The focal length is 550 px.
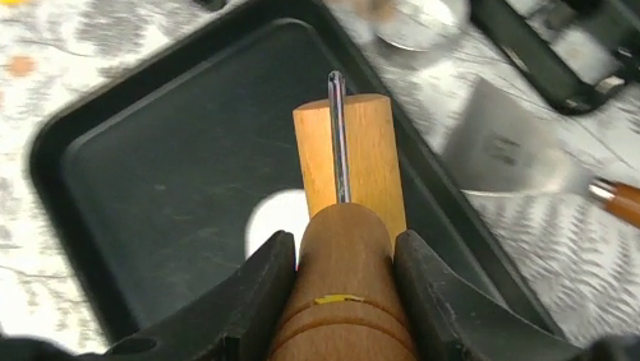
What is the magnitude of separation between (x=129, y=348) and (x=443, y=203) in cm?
31.0

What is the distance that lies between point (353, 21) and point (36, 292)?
11.72 inches

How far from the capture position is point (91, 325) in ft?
1.240

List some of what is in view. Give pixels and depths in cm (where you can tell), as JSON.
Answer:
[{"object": "dough", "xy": [276, 223]}, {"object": "steel ring cutter", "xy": [419, 5]}, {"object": "wooden-handled scraper", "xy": [516, 149], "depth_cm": 37.4}]

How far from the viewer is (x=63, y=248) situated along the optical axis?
372mm

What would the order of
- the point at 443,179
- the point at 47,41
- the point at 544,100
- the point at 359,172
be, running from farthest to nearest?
the point at 47,41 → the point at 544,100 → the point at 443,179 → the point at 359,172

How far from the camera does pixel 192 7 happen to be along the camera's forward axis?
1.423 feet

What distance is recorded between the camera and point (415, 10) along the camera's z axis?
41.3cm

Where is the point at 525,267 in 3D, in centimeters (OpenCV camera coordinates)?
(13.6, 5.7, 35.7)

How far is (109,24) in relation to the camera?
0.438 m

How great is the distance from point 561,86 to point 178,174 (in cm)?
27.2

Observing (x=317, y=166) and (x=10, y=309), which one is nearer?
(x=317, y=166)

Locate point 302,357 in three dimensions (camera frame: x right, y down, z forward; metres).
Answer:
(-0.003, 0.027, 0.086)

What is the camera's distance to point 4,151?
0.419 metres

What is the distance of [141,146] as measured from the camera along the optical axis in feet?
1.337

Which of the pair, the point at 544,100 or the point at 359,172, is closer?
the point at 359,172

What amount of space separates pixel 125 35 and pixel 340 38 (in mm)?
170

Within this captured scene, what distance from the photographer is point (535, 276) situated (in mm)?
356
